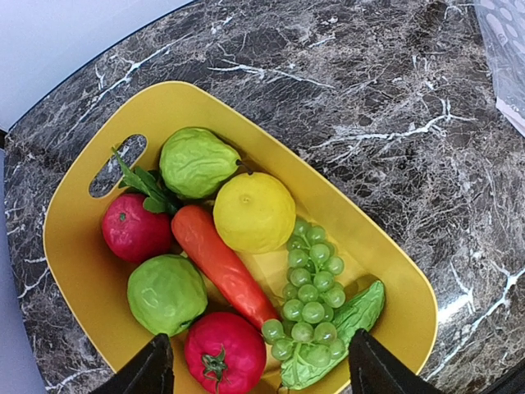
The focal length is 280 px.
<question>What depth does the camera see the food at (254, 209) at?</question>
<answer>I'd say 22.8 centimetres.</answer>
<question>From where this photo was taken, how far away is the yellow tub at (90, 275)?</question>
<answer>Approximately 23.5 centimetres.</answer>
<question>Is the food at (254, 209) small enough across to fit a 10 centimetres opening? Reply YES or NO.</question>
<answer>YES.</answer>
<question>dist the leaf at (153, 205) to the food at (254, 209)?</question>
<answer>Straight line: 9.6 centimetres.</answer>
